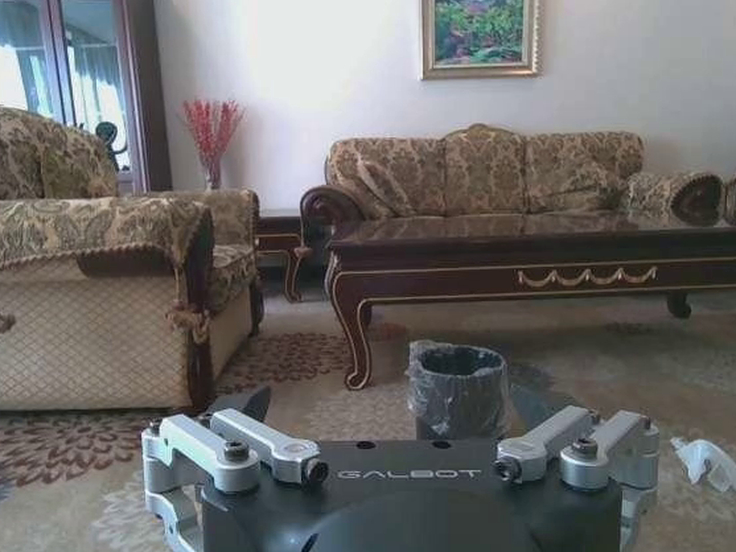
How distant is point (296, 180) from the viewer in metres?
3.66

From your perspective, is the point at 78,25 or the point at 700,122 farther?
the point at 700,122

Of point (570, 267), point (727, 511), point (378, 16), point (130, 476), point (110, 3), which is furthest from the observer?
point (378, 16)

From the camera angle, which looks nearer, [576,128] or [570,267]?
[570,267]

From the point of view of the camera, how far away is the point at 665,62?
3500 millimetres

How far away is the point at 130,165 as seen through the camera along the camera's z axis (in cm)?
328.4

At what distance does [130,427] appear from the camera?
5.007ft

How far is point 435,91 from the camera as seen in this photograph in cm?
354.5

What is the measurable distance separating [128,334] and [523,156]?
2696 millimetres

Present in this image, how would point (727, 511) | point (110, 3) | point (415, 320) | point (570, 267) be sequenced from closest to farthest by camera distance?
1. point (727, 511)
2. point (570, 267)
3. point (415, 320)
4. point (110, 3)

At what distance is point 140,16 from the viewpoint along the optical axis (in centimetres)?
320.8

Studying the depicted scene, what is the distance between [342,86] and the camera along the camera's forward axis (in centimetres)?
353.8

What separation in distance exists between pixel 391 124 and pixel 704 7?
220.5cm

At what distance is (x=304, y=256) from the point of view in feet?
9.47

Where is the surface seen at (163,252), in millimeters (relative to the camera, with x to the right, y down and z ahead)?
(-522, -59, 1322)

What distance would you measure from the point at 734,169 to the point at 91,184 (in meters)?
3.93

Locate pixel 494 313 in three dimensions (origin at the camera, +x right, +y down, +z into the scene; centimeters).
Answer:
(63.7, 18.9, 262.4)

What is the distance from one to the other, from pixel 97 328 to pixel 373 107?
101.99 inches

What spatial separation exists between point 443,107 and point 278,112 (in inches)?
44.59

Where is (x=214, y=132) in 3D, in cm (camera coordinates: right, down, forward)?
(-102.7, -96.1, 347.8)

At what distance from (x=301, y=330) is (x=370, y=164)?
3.274 feet

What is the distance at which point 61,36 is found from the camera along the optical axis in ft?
10.10
